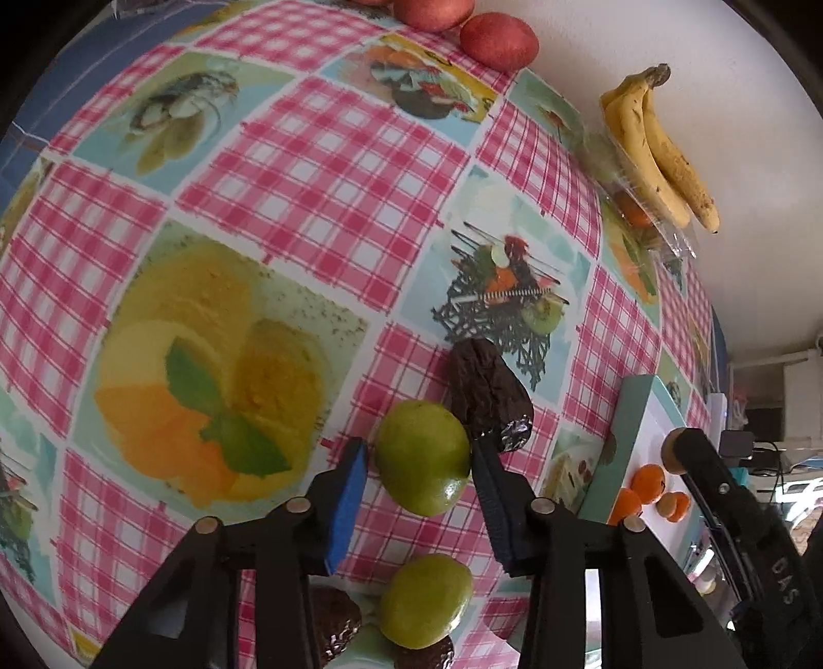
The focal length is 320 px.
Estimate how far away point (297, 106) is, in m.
0.13
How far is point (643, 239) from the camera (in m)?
0.26
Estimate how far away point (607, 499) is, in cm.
16.9
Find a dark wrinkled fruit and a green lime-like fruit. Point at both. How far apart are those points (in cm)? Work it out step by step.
Dark wrinkled fruit: pixel (489, 400), depth ≈ 13.4 cm
Green lime-like fruit: pixel (421, 454), depth ≈ 10.6 cm
Gap across the image ≈ 3.4 cm
Depth gap = 13.4 − 10.6 = 2.8 cm
Total distance = √(gap across the image² + depth gap²) = √(3.4² + 2.8²) = 4.4 cm
